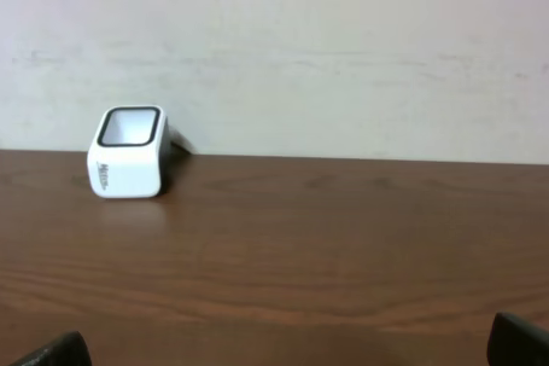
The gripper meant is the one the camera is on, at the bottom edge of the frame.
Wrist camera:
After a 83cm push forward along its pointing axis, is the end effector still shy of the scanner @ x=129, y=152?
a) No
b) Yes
a
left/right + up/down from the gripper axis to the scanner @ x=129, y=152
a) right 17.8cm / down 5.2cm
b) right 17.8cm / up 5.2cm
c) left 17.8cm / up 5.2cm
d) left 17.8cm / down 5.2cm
d
